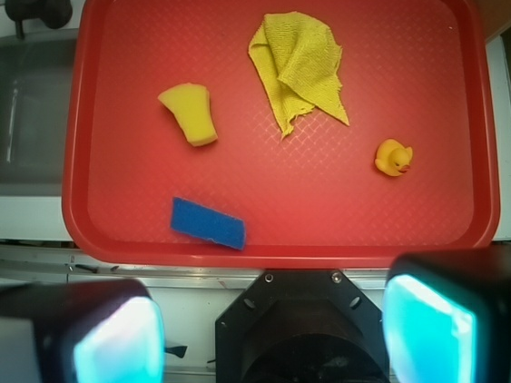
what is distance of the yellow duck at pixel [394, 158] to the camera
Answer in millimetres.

263

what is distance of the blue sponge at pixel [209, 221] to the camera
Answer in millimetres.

263

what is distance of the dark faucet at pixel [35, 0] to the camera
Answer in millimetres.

267

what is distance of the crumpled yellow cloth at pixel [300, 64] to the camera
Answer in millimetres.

254

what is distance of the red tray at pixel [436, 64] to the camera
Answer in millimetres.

296

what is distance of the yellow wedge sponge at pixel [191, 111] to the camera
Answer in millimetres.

254

